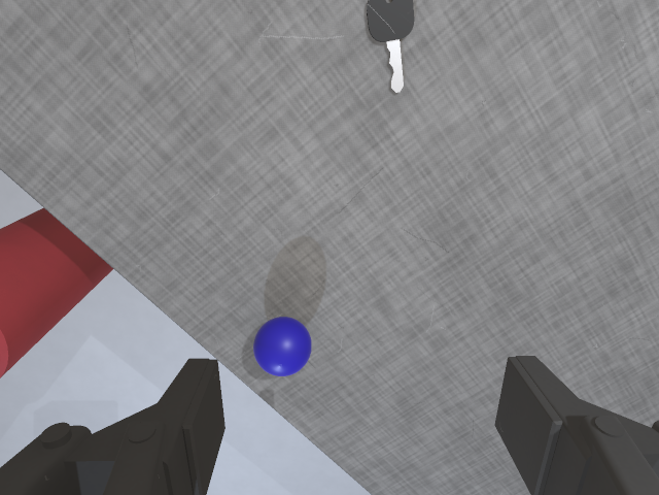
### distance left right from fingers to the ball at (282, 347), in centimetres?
3.5 cm to the left

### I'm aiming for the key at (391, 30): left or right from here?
right

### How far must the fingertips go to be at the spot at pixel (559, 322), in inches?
10.3 in

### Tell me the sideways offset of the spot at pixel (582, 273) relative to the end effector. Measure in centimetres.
17.5 cm to the right

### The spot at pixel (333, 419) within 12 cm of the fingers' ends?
no

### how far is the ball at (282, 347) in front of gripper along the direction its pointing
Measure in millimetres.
138 mm

